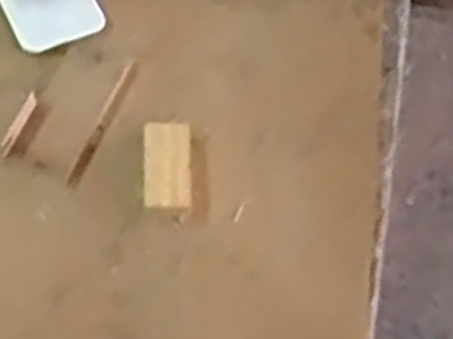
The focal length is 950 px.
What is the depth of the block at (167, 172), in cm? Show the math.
Endpoints: (168, 122), (168, 210)
Physical size ≈ 5.7 cm
Apparent size = 210 − 122 = 88 px
Distance = focal length × physical size ÷ apparent size = 950 × 5.7 ÷ 88 = 61.5 cm
